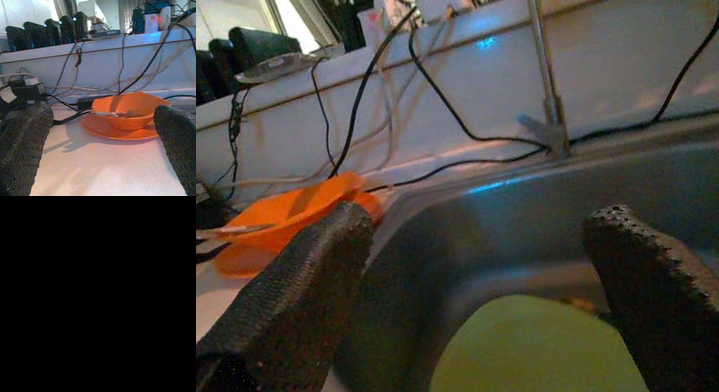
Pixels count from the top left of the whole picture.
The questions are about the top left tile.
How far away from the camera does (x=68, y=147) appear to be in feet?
1.24

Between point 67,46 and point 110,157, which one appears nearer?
point 110,157

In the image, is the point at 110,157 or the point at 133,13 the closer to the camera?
the point at 110,157

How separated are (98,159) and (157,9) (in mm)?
516

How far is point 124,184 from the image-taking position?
10.34 inches

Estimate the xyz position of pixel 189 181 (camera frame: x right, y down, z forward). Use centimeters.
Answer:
(3.8, 3.5, 7.0)

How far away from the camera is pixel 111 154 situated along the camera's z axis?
34.0 centimetres

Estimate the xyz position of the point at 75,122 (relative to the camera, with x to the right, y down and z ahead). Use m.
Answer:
(-0.069, 0.075, 0.500)

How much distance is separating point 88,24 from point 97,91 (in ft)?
0.92

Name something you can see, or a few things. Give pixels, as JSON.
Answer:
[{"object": "orange bowl", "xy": [126, 115]}]

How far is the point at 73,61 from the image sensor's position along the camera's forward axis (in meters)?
0.61

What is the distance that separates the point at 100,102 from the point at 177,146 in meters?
0.41

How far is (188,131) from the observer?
7.0 cm

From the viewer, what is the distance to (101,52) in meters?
0.58

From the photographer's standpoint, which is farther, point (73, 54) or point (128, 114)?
point (73, 54)

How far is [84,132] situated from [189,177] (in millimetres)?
377

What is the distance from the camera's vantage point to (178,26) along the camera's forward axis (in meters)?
0.51

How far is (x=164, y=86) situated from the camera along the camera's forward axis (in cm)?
58.8
